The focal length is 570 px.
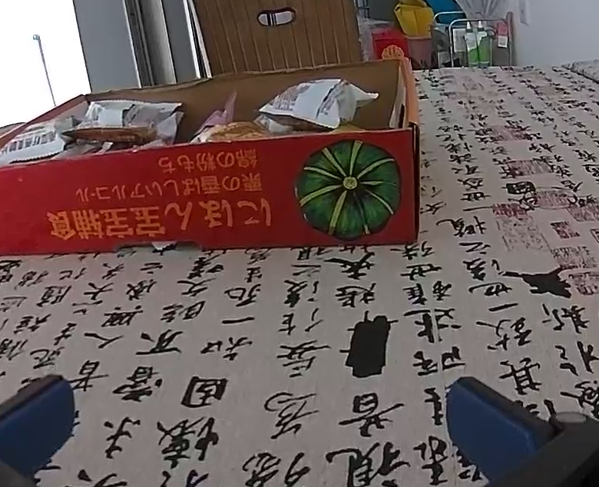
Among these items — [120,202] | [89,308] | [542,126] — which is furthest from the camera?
[542,126]

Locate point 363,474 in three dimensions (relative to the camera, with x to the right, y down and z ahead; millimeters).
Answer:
(23, 80, 187)

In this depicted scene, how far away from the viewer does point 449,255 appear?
0.32 m

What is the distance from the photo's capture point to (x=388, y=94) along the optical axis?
513 millimetres

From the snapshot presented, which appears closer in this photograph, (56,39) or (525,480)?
(525,480)

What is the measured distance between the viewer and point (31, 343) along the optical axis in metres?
0.28

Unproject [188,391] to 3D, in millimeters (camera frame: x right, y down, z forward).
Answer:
(-47, 64, 238)

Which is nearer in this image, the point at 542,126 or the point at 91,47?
the point at 542,126

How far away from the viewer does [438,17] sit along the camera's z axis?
8.350 ft

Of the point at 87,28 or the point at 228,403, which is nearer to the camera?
the point at 228,403

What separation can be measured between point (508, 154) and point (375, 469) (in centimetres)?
34.1

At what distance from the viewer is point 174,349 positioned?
0.874 feet

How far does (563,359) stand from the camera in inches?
8.86

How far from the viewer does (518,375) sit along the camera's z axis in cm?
22.1

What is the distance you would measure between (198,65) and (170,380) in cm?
487.9

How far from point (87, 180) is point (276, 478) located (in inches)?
9.08

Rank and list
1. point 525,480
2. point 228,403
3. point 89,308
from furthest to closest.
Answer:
point 89,308 → point 228,403 → point 525,480

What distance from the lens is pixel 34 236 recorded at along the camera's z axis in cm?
37.1

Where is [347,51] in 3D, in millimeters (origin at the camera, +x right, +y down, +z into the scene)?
(121, -468, 1345)

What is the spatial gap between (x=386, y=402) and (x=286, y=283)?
0.11 metres

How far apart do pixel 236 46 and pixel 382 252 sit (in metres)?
1.10

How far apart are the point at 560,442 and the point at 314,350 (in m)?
0.18

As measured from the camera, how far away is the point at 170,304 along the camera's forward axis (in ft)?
1.00
